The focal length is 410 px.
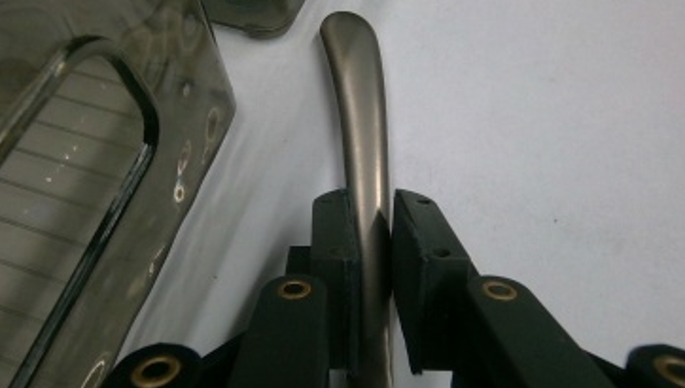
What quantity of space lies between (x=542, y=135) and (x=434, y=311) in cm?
8.5

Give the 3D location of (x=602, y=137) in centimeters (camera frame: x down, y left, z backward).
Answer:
(-1.8, -8.3, -13.2)

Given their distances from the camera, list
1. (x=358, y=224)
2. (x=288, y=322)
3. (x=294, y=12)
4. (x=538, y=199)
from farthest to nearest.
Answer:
(x=294, y=12)
(x=538, y=199)
(x=358, y=224)
(x=288, y=322)

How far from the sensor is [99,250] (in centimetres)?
8.1

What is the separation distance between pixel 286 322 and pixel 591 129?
0.122 metres

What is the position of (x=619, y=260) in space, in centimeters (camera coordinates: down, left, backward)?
(1.9, -7.8, -11.6)

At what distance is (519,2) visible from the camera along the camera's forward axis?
6.07 inches

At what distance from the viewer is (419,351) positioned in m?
0.075

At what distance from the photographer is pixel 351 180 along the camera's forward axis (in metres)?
0.106

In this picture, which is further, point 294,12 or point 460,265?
point 294,12

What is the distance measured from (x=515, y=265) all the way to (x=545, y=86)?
0.213 feet

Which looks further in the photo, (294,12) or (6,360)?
(294,12)

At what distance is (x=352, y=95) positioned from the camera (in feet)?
0.397

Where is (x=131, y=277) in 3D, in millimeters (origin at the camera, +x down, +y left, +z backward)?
(20, 51, -97)

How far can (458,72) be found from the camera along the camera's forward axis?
0.140 m

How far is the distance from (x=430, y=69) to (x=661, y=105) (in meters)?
0.078

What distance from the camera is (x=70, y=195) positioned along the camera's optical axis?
117mm

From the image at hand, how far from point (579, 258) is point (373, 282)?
6.5 centimetres

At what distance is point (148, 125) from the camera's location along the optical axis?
0.282 feet

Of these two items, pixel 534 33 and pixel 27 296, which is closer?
pixel 27 296

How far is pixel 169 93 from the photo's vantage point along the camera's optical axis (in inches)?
3.53

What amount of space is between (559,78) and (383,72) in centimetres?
6.1

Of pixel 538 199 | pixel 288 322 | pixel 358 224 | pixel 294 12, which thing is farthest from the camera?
pixel 294 12
